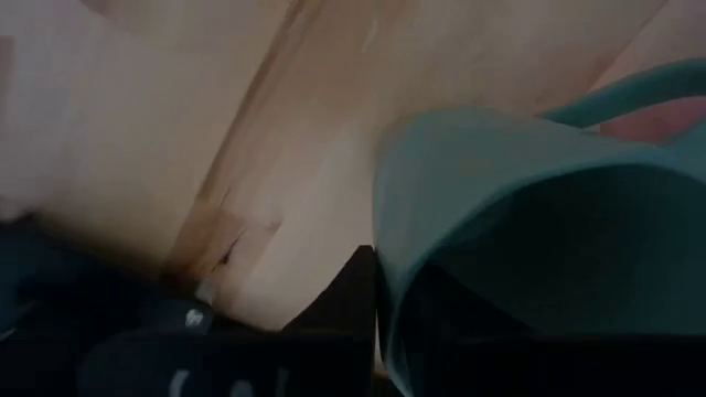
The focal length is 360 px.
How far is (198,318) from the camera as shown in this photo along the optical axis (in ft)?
0.67

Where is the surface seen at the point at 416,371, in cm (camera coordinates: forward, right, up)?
(7.8, 1.3, -3.7)

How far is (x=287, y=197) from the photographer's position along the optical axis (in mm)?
196

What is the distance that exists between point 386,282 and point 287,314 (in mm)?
165

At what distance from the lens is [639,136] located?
194 mm

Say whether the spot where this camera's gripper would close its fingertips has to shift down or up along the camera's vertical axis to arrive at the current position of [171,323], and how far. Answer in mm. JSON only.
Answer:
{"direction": "down", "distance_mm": 49}

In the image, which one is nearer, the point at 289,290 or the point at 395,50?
the point at 395,50

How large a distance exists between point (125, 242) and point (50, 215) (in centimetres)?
3.8

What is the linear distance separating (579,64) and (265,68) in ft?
0.50

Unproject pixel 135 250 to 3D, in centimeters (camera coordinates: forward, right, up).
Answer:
(20.1, -12.5, -2.8)

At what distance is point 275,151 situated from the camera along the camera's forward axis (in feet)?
0.60

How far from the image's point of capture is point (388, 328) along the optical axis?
3.28 inches

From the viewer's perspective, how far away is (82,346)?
17.3cm

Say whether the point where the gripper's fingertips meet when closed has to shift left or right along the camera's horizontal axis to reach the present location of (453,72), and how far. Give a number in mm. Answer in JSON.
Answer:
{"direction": "right", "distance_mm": 38}

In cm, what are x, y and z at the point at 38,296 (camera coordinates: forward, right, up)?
(18.1, -16.3, -4.9)

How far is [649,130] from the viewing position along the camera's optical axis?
0.632ft

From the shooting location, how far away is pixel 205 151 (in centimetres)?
17.9

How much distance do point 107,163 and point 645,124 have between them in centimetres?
28.3

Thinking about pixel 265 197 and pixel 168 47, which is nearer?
pixel 168 47

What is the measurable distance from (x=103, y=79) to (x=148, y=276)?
111 millimetres

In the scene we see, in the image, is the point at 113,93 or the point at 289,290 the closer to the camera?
the point at 113,93

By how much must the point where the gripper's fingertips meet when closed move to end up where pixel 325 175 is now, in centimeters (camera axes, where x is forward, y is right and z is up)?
(8.3, -2.6, 3.3)

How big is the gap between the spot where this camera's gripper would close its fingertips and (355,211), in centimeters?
9.6

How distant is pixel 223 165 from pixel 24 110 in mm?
90

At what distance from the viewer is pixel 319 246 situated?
0.21 metres
